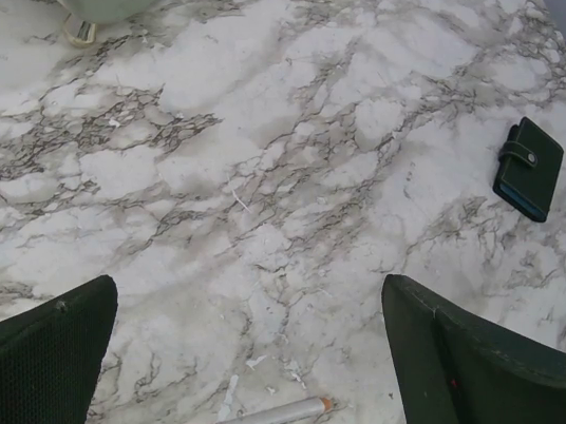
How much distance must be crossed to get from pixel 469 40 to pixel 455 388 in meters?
0.583

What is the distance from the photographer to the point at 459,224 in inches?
19.17

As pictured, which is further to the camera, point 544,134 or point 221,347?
point 544,134

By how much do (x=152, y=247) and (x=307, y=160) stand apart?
0.167m

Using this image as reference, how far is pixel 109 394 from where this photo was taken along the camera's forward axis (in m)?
0.311

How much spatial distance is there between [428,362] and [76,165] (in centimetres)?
31.5

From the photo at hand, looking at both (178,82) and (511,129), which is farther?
(511,129)

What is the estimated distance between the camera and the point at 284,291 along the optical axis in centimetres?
38.6

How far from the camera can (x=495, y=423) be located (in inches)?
3.06

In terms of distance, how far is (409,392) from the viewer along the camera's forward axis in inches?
4.90

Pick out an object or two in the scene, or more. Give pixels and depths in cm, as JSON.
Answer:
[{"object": "card holder", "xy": [528, 168], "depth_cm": 53.1}]

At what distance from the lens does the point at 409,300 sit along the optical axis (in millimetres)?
125

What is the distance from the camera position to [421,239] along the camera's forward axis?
0.461 metres

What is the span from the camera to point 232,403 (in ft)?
1.126

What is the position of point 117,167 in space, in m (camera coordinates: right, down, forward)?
(-0.131, -0.035, 0.360)

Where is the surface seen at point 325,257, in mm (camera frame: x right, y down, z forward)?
(38, 41, 411)

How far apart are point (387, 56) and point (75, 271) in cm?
39.1

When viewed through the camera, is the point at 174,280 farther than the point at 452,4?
No
